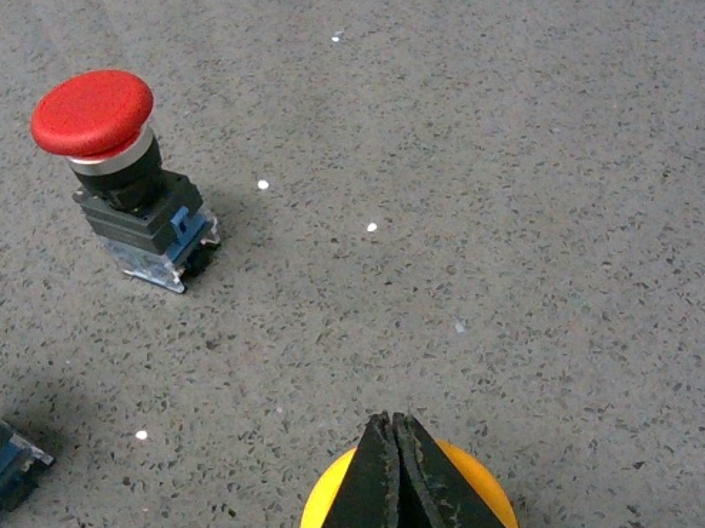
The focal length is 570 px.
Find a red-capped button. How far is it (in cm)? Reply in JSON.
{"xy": [92, 114], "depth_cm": 17.6}
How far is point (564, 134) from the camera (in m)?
0.250
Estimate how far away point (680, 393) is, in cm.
18.0
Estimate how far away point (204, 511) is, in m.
0.177
